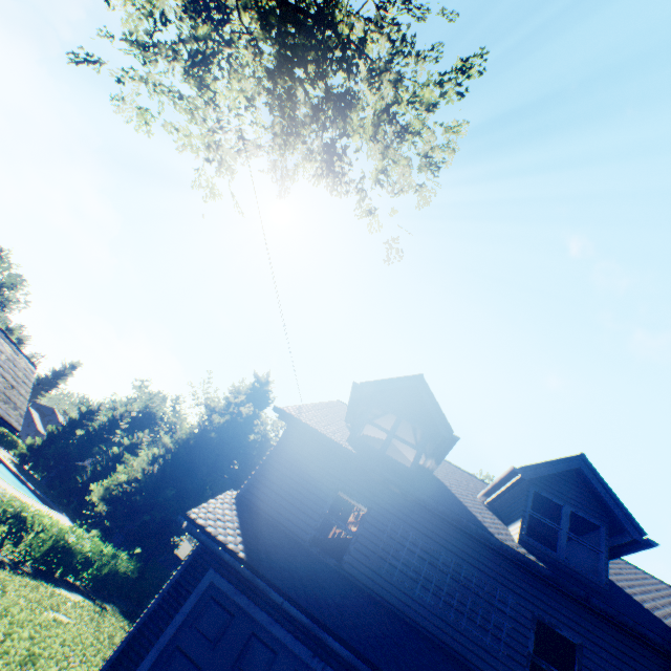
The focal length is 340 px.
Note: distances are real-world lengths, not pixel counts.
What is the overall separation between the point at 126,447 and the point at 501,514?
52.0m

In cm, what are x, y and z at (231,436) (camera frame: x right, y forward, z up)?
(-1119, 3600, -1086)

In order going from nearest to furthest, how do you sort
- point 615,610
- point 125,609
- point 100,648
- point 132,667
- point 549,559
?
point 132,667 < point 615,610 < point 549,559 < point 100,648 < point 125,609

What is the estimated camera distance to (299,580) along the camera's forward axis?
6.71m

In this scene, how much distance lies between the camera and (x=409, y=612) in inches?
283

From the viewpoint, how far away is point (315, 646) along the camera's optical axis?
264 inches

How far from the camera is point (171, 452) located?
36.3m

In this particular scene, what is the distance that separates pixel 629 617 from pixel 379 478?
597 centimetres

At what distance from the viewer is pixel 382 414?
1198cm

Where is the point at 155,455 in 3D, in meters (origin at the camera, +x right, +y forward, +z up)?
(-25.27, 47.16, -16.87)

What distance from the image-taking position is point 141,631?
261 inches

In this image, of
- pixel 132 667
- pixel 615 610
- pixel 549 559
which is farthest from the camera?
pixel 549 559

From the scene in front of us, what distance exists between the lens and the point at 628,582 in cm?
1007

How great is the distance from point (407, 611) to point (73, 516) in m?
48.9

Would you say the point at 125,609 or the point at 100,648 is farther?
the point at 125,609

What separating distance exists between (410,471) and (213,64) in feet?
34.4

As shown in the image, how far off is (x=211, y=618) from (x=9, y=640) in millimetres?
4401

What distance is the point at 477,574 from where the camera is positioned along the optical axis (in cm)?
779

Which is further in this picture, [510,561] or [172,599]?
[510,561]

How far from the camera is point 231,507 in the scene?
7.89 metres

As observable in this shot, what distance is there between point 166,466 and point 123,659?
33753 millimetres

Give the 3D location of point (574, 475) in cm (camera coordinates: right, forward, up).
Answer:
(701, 986, -411)

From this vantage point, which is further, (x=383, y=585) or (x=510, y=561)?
(x=510, y=561)
